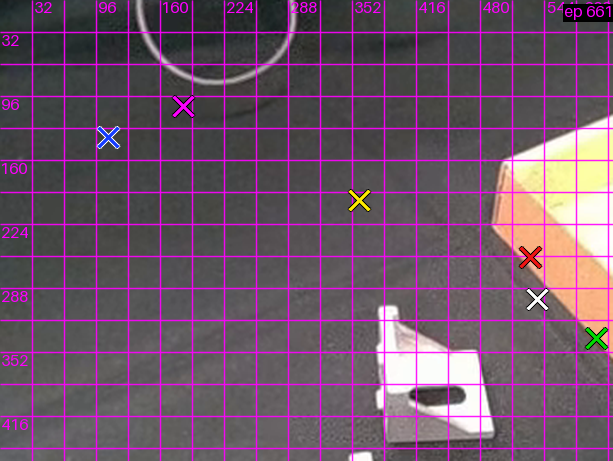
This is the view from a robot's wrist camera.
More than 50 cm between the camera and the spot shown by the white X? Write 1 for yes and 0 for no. 0
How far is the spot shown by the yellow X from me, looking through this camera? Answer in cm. 33.3 cm
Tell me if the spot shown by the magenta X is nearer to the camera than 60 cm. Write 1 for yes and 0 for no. 1
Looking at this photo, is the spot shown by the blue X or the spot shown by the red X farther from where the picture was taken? the spot shown by the blue X
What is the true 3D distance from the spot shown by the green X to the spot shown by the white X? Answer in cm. 2.9 cm
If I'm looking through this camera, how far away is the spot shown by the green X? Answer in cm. 26.8 cm
